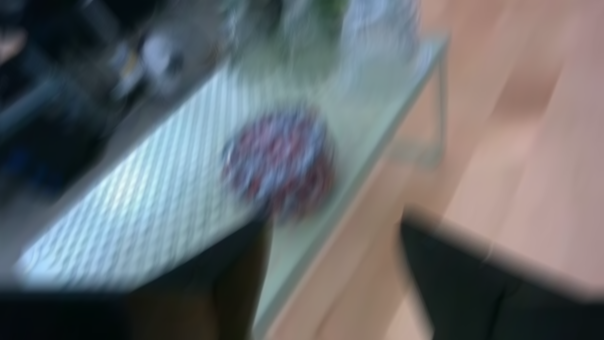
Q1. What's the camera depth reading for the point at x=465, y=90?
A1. It's 15.4 inches away.

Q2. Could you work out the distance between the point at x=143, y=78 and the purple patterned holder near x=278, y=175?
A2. Around 104.1 inches.

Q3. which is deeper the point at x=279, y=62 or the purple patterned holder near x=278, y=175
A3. The point at x=279, y=62 is more distant.

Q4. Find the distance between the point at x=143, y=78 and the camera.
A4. Roughly 93.1 inches from the viewpoint.

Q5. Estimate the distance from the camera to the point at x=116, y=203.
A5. That's 9.8 inches.

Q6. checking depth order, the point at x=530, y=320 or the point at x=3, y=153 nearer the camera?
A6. The point at x=530, y=320 is in front.

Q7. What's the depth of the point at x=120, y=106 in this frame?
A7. Around 118.0 inches.

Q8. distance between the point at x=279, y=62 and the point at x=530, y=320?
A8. About 10.7 inches, straight-line.

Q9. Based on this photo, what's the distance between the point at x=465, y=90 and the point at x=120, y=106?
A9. Estimated: 132.0 inches.

